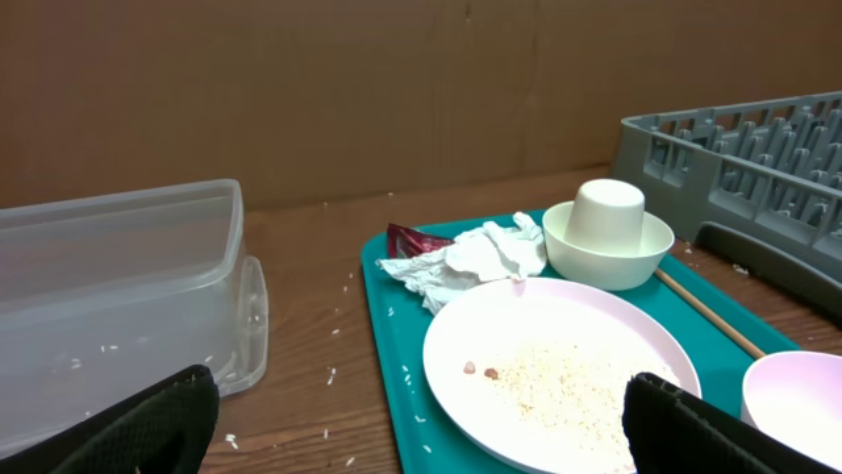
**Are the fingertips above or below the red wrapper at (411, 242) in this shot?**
below

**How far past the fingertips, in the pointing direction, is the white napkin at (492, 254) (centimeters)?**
29 cm

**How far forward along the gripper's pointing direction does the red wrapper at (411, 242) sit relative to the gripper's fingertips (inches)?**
12 in

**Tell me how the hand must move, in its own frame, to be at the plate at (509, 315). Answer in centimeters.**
right by 7 cm; down by 15 cm; forward by 23 cm

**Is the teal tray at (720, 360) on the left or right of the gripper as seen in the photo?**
right

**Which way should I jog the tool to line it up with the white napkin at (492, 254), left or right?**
right

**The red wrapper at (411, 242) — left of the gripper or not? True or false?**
true

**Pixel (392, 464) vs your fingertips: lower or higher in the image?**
lower

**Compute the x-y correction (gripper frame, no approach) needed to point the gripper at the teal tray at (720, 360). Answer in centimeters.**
right by 23 cm; down by 15 cm

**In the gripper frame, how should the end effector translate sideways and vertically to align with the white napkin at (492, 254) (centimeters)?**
right by 7 cm; down by 12 cm

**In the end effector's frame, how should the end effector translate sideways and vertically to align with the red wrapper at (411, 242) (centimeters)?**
left by 1 cm; down by 12 cm

